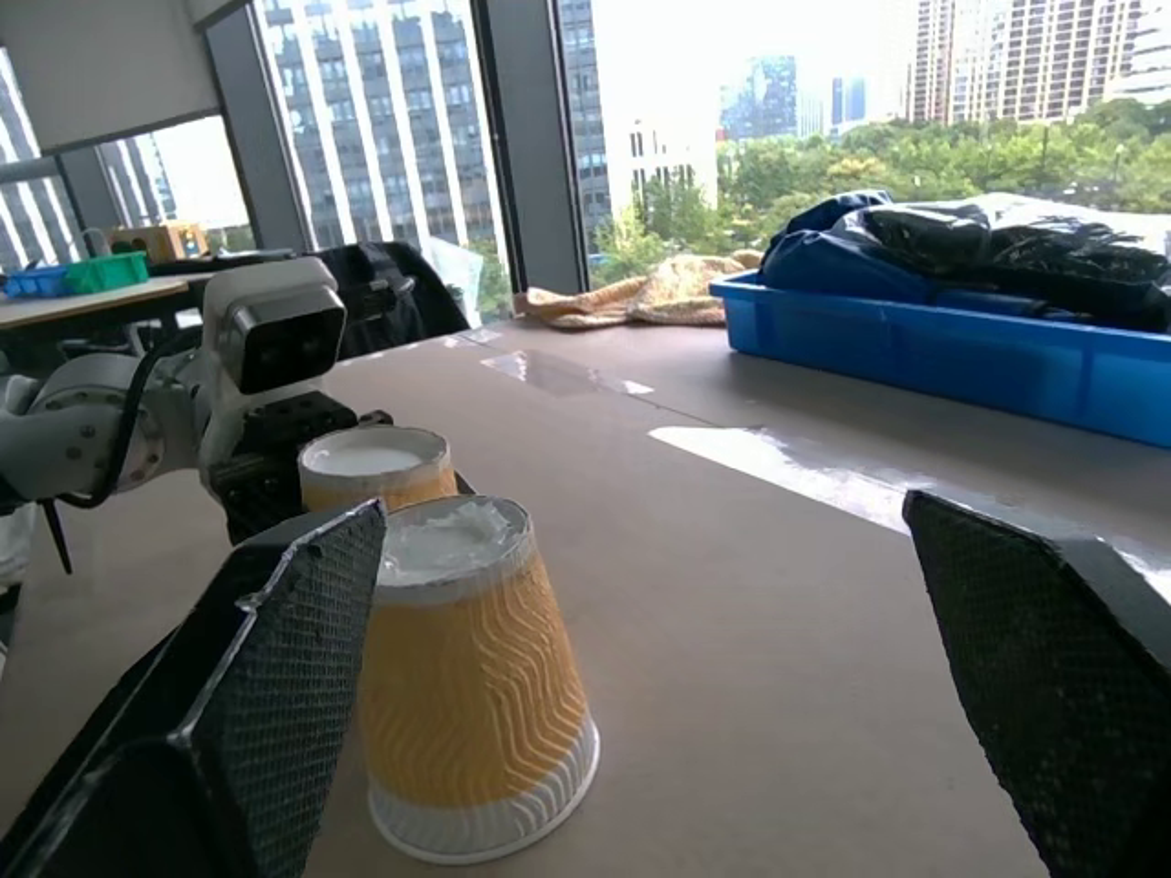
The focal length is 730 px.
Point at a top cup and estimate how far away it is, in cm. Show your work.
Location: (399, 465)
Endpoints: (301, 477), (448, 459)
Apparent size = √((448 − 301)² + (477 − 459)²) = 148 px
True size ≈ 5.3 cm
Distance = focal length × true size ÷ apparent size = 730 × 5.3 ÷ 148 = 26.1 cm
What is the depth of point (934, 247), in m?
0.499
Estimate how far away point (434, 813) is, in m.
0.207
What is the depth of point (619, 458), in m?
0.438
